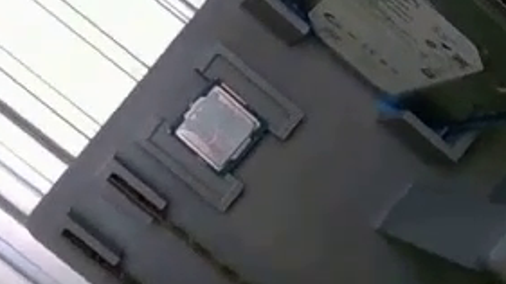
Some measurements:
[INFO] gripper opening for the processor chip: 4 centimeters
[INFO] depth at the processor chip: 36 centimeters
